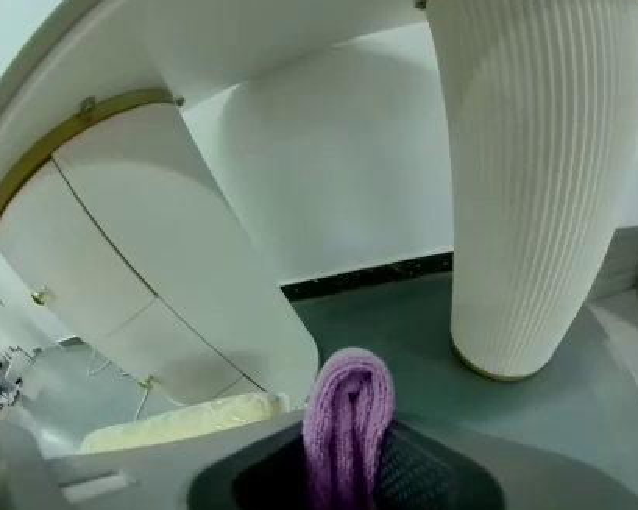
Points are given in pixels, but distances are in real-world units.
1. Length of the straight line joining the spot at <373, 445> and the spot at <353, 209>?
661 mm.
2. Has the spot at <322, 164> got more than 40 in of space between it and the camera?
No.
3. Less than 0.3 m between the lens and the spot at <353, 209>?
No.
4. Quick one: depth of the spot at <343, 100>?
535 mm.
